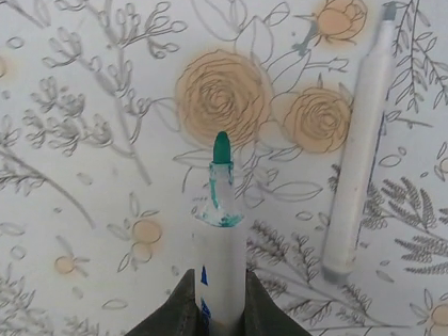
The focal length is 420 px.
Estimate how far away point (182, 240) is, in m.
0.187
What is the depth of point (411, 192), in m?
0.177
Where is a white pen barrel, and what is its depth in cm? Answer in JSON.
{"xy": [220, 246], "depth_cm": 10.2}
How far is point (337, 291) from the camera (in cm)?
18.8
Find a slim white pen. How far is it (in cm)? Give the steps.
Location: (377, 70)
Endpoints: (334, 282), (389, 4)
Size in pixels = √((389 - 334)² + (282 - 4)²) = 283 px
Actual size ≈ 11.5 cm
Distance from the camera = focal length · actual size / size in pixels = 420 · 11.5 / 283 = 17.1 cm
